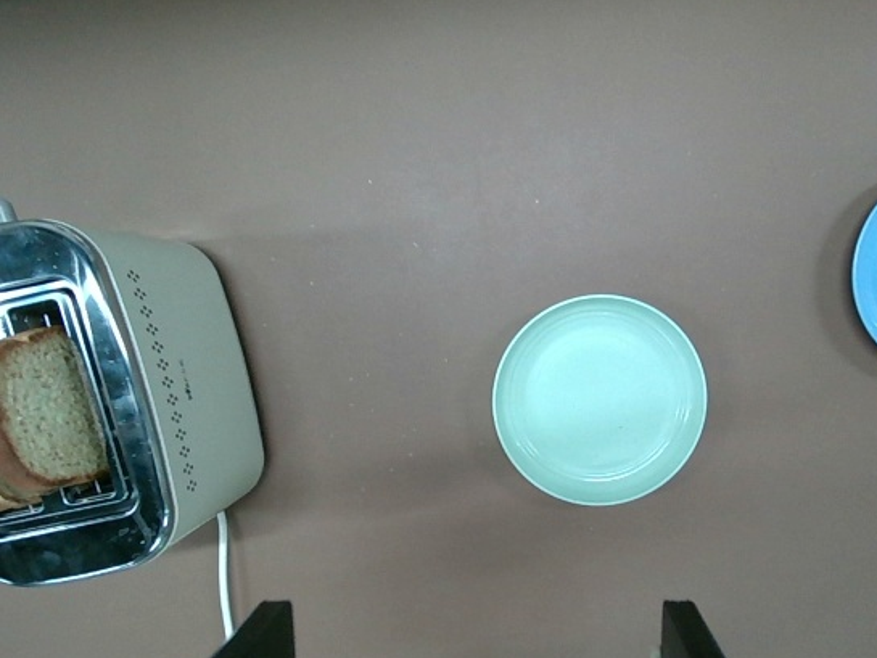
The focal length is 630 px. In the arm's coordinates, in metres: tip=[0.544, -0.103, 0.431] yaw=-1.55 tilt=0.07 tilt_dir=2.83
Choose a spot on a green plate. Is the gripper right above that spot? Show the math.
Green plate: at (601, 399)
Where the gripper would land: (520, 371)
Offset right in the picture ≈ 0.077 m
Offset up in the picture ≈ -0.029 m
Picture right, in the arm's axes = (cos(yaw), sin(yaw)) = (cos(-1.55), sin(-1.55)) = (0.021, -1.000)
Picture up, in the arm's axes = (-sin(yaw), cos(yaw)) = (1.000, 0.021)
Move = offset right × picture right + offset up × picture up = 0.077 × (0.021, -1.000) + (-0.029) × (1.000, 0.021) = (-0.027, -0.078) m
Target = tip + move = (0.544, -0.103) + (-0.027, -0.078) = (0.517, -0.181) m
Distance to move = √((-0.027)² + (-0.078)²) = 0.083 m
Lined up (within 0.02 m)? 0.083 ≥ 0.02, so no
